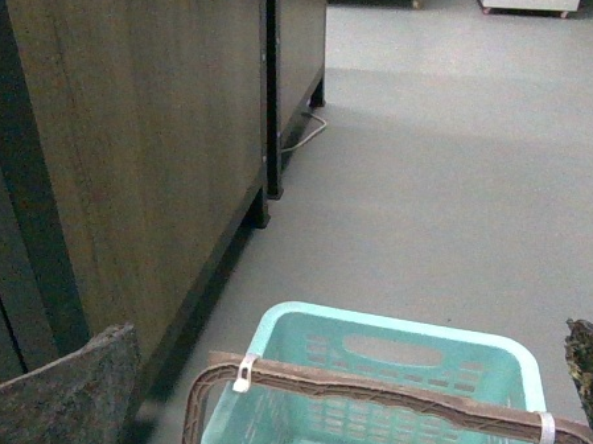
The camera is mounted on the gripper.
Does the basket @ 307,346 appear closer to the camera than the cabinet @ 135,102 in this picture?
Answer: no
Depth reading at the spot at 21,234? Report lengths in centimetres.
Answer: 34.0 centimeters
What's the distance to the spot at 108,53 from the camera position? Report lengths in centimetres.
Answer: 43.4 centimeters
Checking: how far is the spot at 50,220 from my camera right now? Report lengths in centimetres.
Answer: 36.7 centimeters
